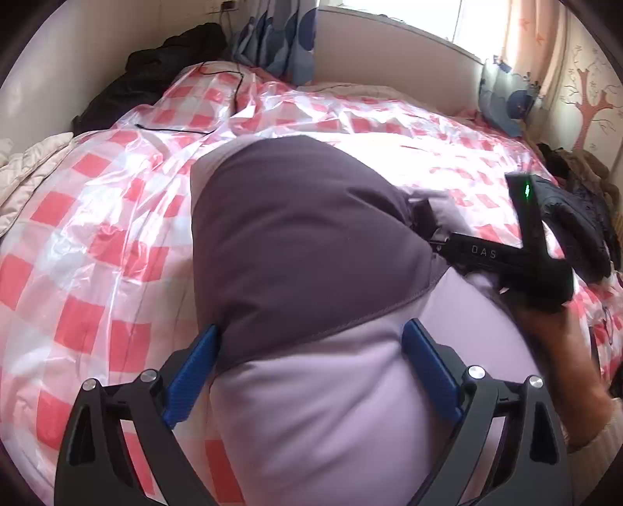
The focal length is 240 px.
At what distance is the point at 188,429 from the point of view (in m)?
0.141

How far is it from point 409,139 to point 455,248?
1.941 feet

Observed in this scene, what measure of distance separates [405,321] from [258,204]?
98 mm

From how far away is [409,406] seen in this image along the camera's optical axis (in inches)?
3.10

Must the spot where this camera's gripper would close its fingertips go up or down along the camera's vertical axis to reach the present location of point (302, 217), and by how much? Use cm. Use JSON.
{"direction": "up", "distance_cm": 5.7}

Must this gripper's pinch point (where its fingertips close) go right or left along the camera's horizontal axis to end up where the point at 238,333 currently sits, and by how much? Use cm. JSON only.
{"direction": "left", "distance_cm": 3.3}

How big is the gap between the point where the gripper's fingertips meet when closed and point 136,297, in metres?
0.207

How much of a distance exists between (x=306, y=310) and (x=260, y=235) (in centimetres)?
4.4

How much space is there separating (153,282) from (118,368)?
109mm

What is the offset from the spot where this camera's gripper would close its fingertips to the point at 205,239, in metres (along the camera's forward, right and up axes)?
(0.007, -0.065, 0.048)

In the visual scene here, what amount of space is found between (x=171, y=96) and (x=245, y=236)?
673 mm

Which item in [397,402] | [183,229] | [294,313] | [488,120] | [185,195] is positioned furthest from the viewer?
[488,120]

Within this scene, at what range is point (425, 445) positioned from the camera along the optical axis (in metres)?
0.065

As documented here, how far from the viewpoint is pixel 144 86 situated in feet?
1.304

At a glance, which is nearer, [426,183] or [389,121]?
[426,183]

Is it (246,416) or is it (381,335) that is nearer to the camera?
(246,416)

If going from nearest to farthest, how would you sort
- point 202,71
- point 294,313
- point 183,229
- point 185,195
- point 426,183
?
point 294,313, point 183,229, point 185,195, point 426,183, point 202,71

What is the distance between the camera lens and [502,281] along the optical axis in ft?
0.481

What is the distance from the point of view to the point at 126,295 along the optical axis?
20.4cm

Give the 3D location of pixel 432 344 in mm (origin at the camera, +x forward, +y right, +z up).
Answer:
(88, 50, -35)

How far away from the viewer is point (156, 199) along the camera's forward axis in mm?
310

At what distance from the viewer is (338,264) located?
0.113 meters

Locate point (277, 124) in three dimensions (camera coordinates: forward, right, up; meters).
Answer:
(0.556, -0.092, 0.357)

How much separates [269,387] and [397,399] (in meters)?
0.052

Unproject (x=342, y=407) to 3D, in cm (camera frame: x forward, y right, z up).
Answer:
(8.1, 1.2, -5.7)

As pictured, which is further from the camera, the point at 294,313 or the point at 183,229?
the point at 183,229

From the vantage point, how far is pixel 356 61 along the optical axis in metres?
0.774
